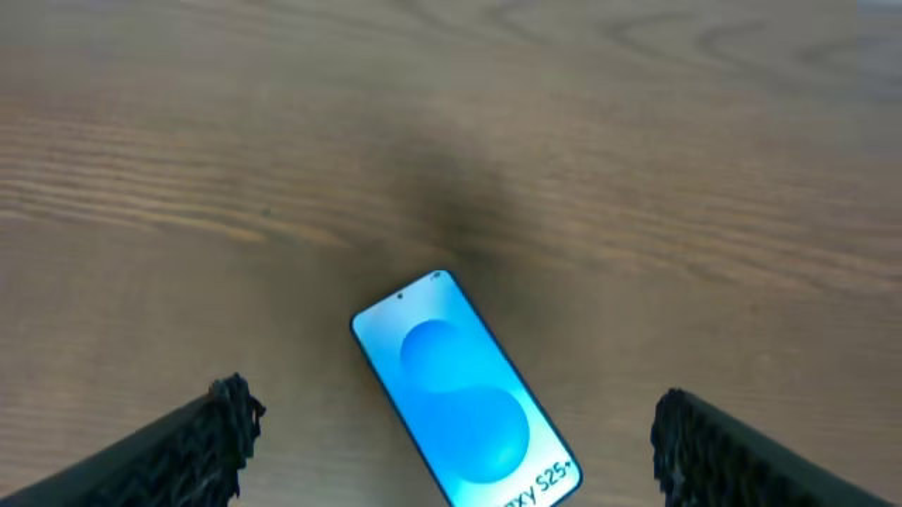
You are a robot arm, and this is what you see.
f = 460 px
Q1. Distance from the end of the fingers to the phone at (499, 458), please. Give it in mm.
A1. 188 mm

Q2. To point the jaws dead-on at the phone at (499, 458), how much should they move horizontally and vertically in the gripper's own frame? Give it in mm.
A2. 26 mm right, then 148 mm down

